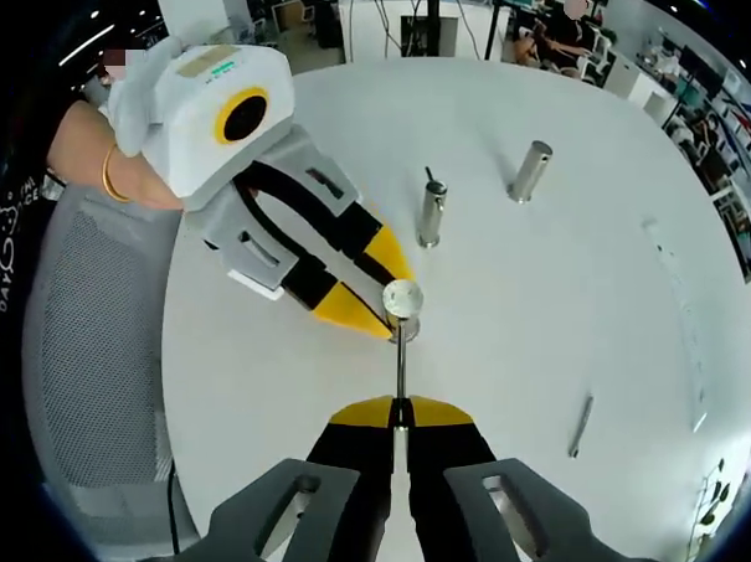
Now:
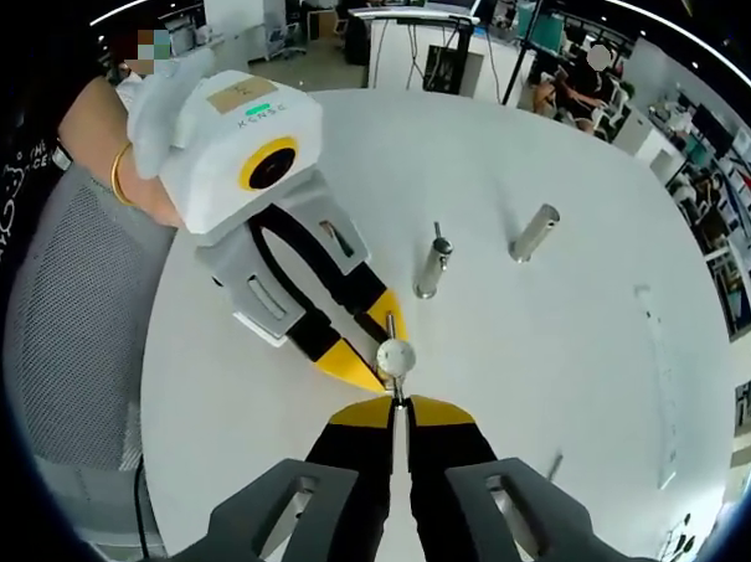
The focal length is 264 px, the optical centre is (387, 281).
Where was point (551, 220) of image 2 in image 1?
[544, 154]
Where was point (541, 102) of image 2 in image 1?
[524, 56]
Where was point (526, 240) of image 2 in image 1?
[524, 178]
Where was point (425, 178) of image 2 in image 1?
[412, 134]
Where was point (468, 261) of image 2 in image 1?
[466, 204]
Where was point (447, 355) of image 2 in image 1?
[458, 300]
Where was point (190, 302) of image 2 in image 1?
[197, 291]
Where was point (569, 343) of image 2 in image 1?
[582, 278]
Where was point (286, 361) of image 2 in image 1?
[296, 330]
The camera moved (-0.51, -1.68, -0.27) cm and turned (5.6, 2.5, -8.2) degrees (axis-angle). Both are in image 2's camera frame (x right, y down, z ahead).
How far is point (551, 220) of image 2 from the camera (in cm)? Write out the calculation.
Match in image 1: (544, 154)
Lens distortion: too large to triangulate
Depth by eye ≈ 18.2 cm
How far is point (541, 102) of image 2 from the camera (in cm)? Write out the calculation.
Match in image 1: (524, 56)
Lens distortion: too large to triangulate
Depth by eye ≈ 137.7 cm
